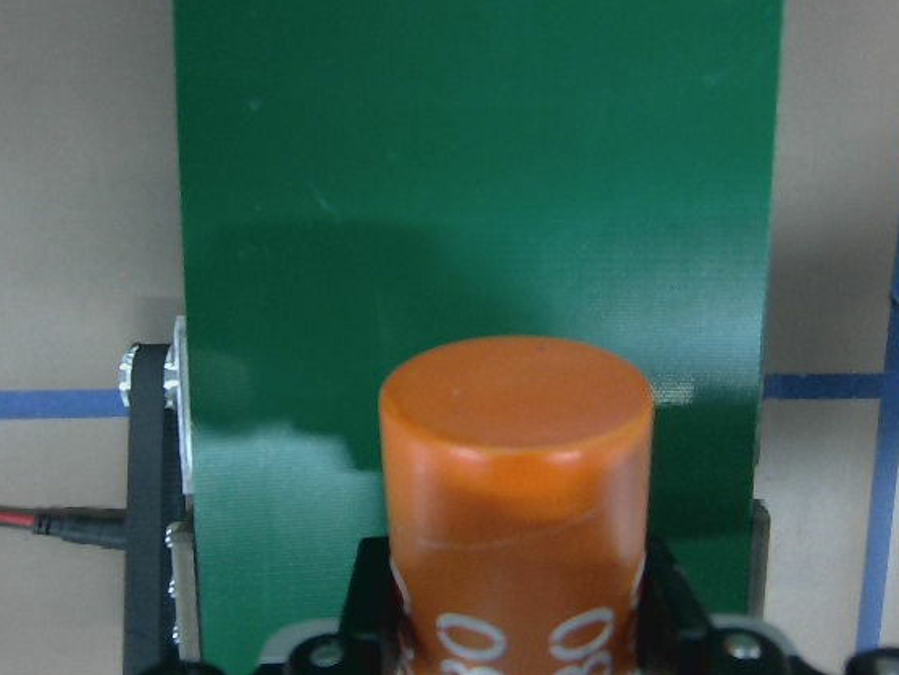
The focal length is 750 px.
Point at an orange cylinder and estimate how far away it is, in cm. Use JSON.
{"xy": [517, 438], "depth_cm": 11.2}
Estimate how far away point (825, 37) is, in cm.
25.9
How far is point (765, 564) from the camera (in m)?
0.211
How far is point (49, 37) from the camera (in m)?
0.240
